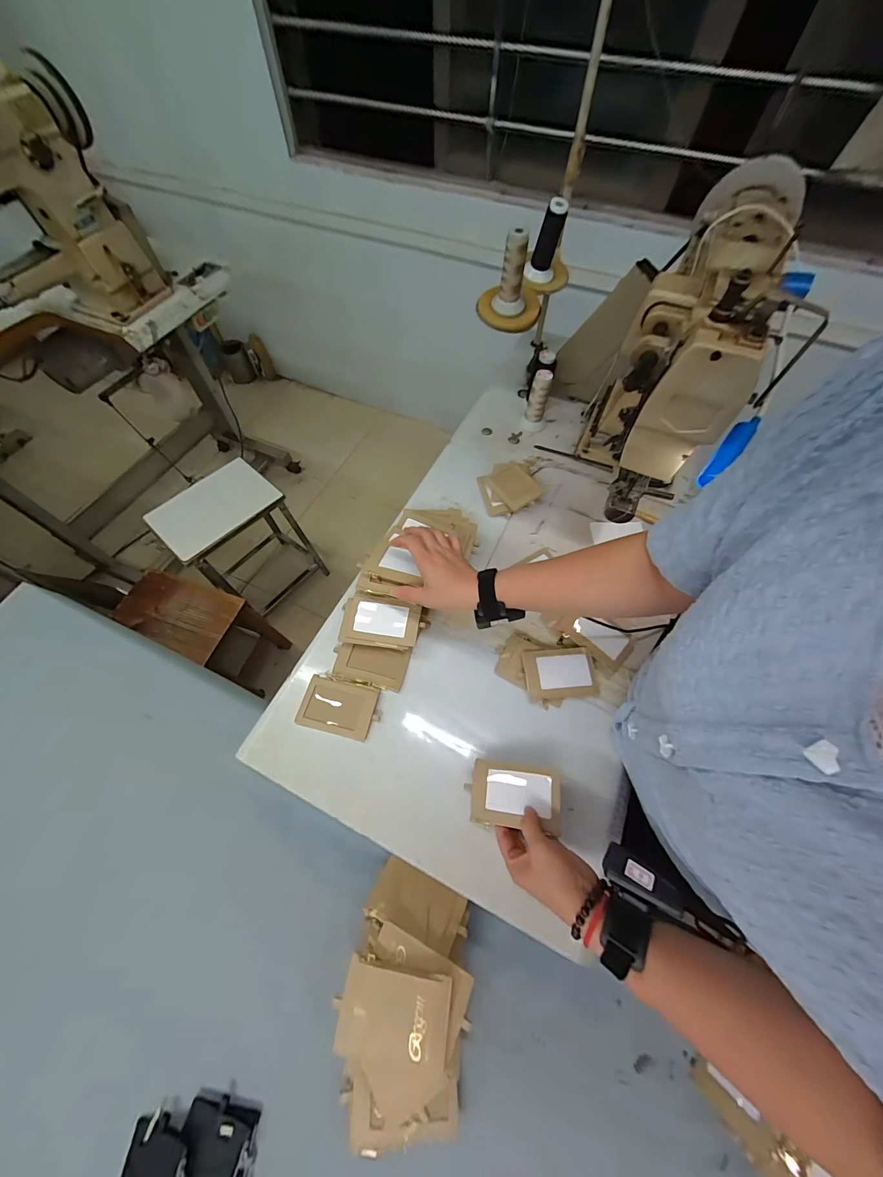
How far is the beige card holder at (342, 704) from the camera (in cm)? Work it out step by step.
Edges: (303, 697), (374, 716)
Actual size ≈ 11.0 cm
Apparent size = √((374 - 303)² + (716 - 697)²) = 73 px
Focal length ≈ 370 px
Depth = focal length × actual size / apparent size = 370 × 11.0 / 73 = 55.8 cm
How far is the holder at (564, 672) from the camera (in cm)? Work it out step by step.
Edges: (524, 675), (594, 675)
Actual size ≈ 10.8 cm
Apparent size = 594 - 524 = 70 px
Depth = focal length × actual size / apparent size = 370 × 10.8 / 70 = 57.1 cm
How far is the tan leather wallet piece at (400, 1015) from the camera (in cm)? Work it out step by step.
Edges: (338, 1008), (450, 1008)
Actual size ≈ 11.4 cm
Apparent size = 450 - 338 = 112 px
Depth = focal length × actual size / apparent size = 370 × 11.4 / 112 = 37.7 cm
